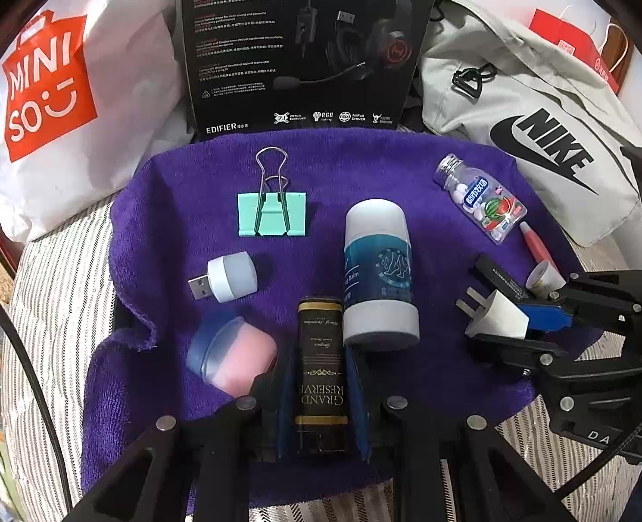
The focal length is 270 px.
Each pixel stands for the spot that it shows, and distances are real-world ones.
The direct distance between pixel column 247, row 91 and pixel column 156, row 231 works out to 14.3 cm.
Straight-line distance, pixel column 503, row 318 to pixel column 115, row 322: 19.1 cm.
The distance separating pixel column 481, row 412 and pixel column 249, row 118 is roughly 28.1 cm.
Comparing pixel column 481, row 412 and pixel column 229, row 168, the more distant object is pixel column 229, row 168.
Depth comparison of pixel column 156, row 231 and pixel column 247, row 91: the farther is pixel column 247, row 91.
